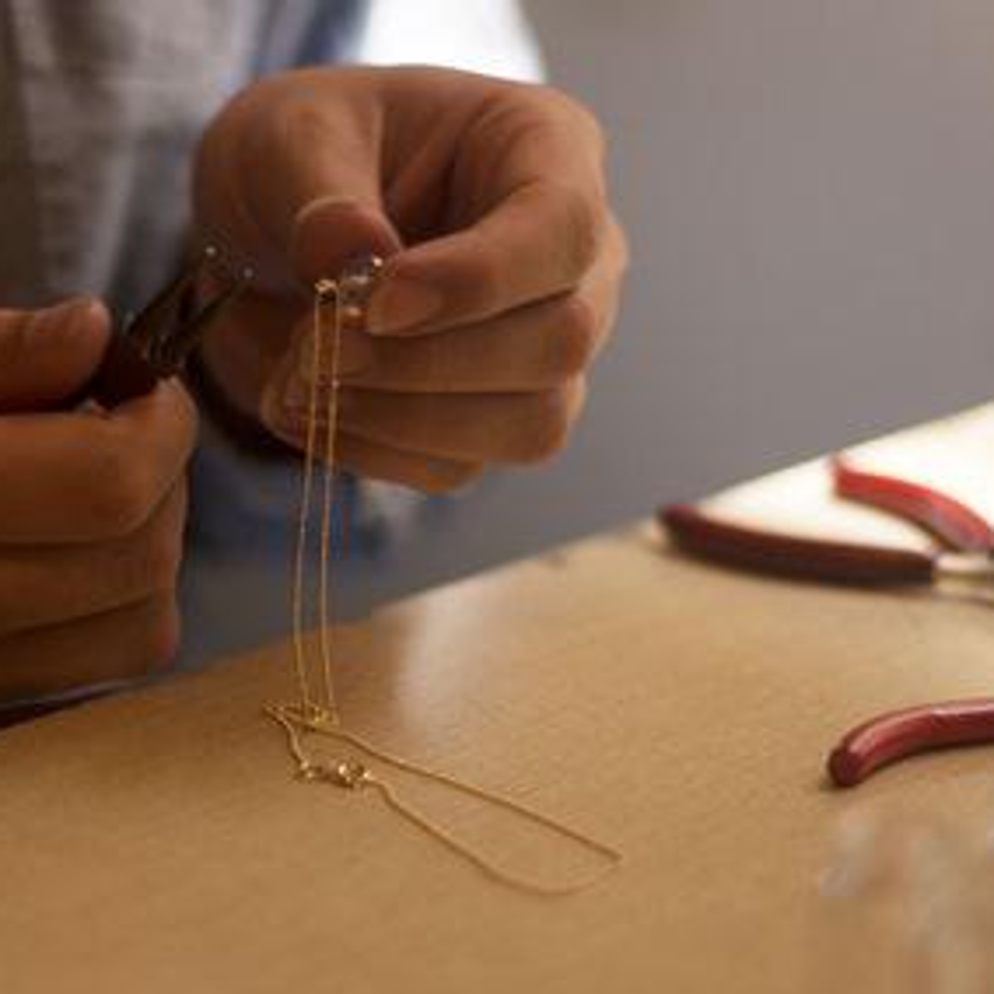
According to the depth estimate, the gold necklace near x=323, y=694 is 581 mm from the camera.
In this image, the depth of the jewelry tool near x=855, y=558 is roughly 626 mm.
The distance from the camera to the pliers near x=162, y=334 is 577 mm.
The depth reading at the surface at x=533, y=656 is 593 mm.
